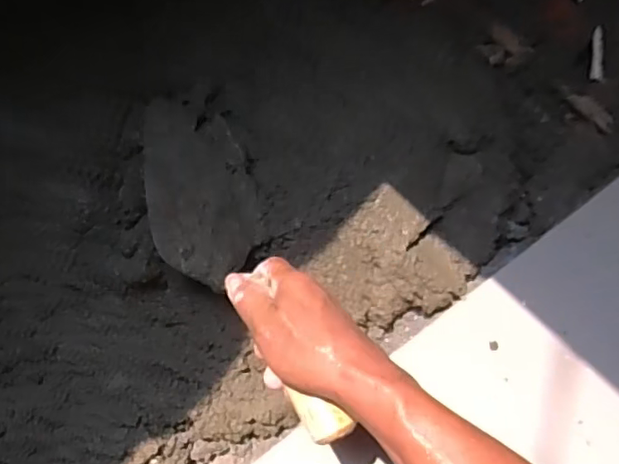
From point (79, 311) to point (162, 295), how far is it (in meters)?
0.071

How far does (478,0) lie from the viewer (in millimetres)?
617

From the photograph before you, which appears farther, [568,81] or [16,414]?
[568,81]

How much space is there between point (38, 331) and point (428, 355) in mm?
353

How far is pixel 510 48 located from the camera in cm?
62.1

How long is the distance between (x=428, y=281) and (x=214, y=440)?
243 millimetres

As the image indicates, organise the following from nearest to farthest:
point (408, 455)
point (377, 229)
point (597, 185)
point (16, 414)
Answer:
point (408, 455)
point (16, 414)
point (377, 229)
point (597, 185)

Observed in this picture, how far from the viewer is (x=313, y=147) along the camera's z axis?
0.530m

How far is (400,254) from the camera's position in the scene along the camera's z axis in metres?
0.528

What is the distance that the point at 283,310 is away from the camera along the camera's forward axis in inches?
14.22

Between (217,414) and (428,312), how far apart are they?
0.219 m

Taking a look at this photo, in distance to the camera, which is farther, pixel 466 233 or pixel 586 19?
pixel 586 19

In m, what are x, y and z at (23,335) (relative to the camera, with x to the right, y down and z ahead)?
(-0.239, 0.086, 0.438)

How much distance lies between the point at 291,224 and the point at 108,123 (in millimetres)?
181

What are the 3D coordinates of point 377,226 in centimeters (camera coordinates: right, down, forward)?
(6.1, -0.4, 53.3)

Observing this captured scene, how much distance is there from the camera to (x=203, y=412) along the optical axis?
0.475 metres

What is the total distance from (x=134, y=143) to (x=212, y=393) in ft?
0.750

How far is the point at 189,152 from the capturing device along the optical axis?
476 mm

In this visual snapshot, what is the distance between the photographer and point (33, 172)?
1.464 ft

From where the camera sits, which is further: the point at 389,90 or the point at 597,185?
the point at 597,185

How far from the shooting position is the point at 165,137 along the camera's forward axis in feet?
1.535

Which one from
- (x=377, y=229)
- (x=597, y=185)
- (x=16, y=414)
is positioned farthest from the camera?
(x=597, y=185)

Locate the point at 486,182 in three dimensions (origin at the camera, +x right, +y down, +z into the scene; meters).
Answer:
(0.164, -0.045, 0.567)
